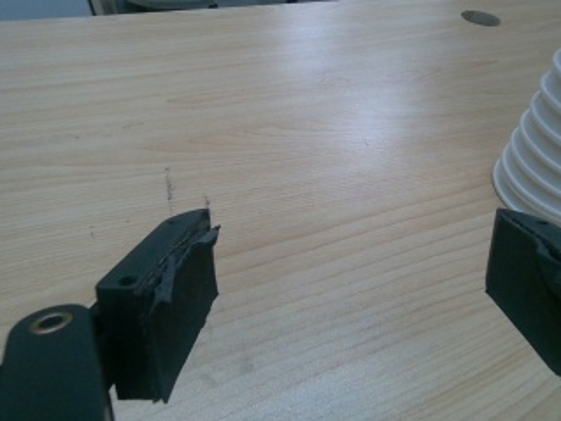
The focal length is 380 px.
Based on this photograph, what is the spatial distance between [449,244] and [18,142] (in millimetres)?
286

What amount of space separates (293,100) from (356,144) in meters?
0.072

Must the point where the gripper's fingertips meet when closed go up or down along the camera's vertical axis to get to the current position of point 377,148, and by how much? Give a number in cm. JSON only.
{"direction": "up", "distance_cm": 5.3}

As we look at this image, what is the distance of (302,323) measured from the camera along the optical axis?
18.1 centimetres

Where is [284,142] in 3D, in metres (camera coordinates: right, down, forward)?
(0.004, -0.048, 0.274)

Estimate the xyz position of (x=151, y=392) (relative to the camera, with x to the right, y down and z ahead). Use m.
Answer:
(-0.023, 0.033, 0.071)

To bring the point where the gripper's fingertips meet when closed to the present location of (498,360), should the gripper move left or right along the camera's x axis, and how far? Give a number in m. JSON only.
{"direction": "right", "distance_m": 0.083}

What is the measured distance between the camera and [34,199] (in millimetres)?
233

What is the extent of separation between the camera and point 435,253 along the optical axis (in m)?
0.210

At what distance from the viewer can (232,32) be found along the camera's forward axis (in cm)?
39.9

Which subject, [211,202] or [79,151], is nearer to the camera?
[211,202]

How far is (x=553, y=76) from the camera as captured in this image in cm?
19.4

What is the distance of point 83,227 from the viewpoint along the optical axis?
0.219m

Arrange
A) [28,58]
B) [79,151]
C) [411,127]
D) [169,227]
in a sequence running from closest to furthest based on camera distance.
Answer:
1. [169,227]
2. [79,151]
3. [411,127]
4. [28,58]

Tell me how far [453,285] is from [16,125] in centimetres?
30.6

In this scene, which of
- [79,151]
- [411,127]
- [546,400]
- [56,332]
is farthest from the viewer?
[411,127]

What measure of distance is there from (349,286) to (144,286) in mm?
142

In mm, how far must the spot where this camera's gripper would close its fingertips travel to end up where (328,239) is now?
104

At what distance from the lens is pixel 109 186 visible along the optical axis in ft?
0.792

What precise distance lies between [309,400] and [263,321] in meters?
0.041

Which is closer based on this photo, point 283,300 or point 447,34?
point 283,300

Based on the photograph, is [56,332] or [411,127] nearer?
[56,332]

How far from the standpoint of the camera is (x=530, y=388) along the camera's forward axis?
0.159m

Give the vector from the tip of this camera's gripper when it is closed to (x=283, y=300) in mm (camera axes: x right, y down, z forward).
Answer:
(-17, 37, 77)

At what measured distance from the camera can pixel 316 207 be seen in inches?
9.13

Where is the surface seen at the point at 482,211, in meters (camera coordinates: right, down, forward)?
(0.129, 0.001, 0.232)

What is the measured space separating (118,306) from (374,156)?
0.744 ft
